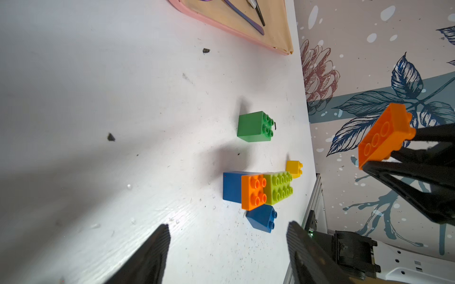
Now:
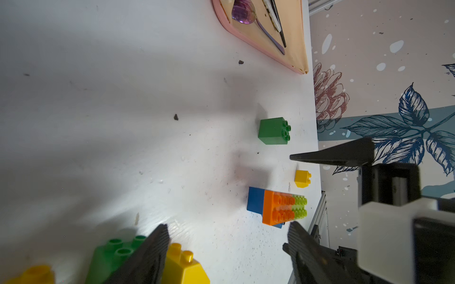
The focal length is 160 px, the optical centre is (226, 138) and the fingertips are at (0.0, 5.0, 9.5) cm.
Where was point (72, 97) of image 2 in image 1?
out of view
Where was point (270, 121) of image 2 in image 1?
[249, 116]
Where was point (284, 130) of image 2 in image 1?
[265, 126]
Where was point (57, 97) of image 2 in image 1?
out of view
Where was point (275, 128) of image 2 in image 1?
[255, 124]
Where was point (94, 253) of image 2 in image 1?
out of view
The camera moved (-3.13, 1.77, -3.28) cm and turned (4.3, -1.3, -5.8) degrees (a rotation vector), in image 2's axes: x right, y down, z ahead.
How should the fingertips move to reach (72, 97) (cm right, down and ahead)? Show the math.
Match in image 1: out of view, so can't triangulate
Estimated depth ~ 9.4 cm
Right of the camera = (x - centre x) * depth / focal length = (72 - 226) * 9.4 / 160 = -9.0 cm
Down from the camera = (y - centre y) * depth / focal length = (97 - 138) * 9.4 / 160 = -2.4 cm
Offset = (right, down, depth) - fingertips = (-9.0, -2.4, 9.4) - (0.0, 5.0, 9.5) = (-9.0, -7.4, -0.1) cm
Is that point where the fingertips would close? no
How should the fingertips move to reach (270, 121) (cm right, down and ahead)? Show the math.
Match in image 1: (249, 116)
Lens distortion: small
Corrected for the turn = (249, 116) rotated by (-4.3, 1.3, 5.8) degrees = (254, 131)
Parallax in x = 254 - 270 = -16 px
Pixels from centre = 254 - 226 = 28 px
Depth = (focal length * move right - pixels from centre * move ahead) / parallax = (160 * (-3.13) - 28 * (-3.28)) / (-16) = (-500.8 - (-91.84)) / (-16) = -408.96 / (-16) = 25.6 cm
Right of the camera = (x - centre x) * depth / focal length = (270 - 226) * 25.6 / 160 = 7.0 cm
Down from the camera = (y - centre y) * depth / focal length = (121 - 138) * 25.6 / 160 = -2.7 cm
Offset = (right, down, depth) - fingertips = (7.0, -2.7, 25.6) - (0.0, 5.0, 9.5) = (7.0, -7.7, 16.1) cm
Is that point where the fingertips would close? no
